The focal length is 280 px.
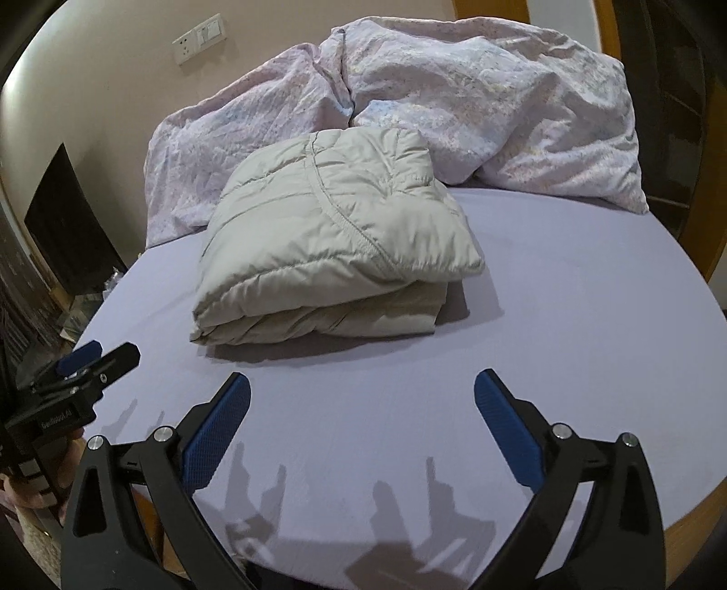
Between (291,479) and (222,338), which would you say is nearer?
(291,479)

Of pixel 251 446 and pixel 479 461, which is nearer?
pixel 479 461

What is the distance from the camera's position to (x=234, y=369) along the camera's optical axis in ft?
0.86

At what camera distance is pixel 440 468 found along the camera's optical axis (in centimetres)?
16.6

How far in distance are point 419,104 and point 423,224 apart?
1.067ft

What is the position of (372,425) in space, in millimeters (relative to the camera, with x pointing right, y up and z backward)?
(7, -102, -201)

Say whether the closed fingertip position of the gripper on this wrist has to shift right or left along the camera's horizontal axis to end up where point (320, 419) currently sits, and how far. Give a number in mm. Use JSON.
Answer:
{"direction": "left", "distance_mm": 36}

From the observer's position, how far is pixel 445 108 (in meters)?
0.38

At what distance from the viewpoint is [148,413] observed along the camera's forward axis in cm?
23.1

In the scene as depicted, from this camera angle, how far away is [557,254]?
0.951ft

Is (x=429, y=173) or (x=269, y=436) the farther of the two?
(x=429, y=173)

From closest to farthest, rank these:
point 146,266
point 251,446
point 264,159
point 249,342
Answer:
1. point 251,446
2. point 249,342
3. point 264,159
4. point 146,266

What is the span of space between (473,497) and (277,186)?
327 millimetres

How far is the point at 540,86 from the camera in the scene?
0.943 feet

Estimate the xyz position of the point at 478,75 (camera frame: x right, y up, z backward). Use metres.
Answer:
(0.184, 0.348, -0.312)

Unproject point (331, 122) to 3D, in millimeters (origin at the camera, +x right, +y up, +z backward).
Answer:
(-57, 317, -444)

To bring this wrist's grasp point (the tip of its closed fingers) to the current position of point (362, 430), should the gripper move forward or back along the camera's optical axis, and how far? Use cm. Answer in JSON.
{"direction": "forward", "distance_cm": 6.9}

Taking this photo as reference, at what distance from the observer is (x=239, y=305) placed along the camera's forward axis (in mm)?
217

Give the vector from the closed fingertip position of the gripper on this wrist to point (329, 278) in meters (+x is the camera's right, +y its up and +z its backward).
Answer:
(-0.026, 0.048, -0.076)

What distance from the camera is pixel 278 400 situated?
0.753 feet

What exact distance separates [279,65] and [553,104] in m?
0.51

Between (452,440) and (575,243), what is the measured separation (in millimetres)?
310

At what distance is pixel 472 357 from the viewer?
22.5 centimetres

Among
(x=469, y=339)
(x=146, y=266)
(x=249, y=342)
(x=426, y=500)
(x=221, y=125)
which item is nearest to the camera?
(x=426, y=500)

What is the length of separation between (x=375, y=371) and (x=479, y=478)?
0.414ft

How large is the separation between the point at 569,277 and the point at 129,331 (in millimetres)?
641

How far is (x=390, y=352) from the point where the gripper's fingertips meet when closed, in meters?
0.12
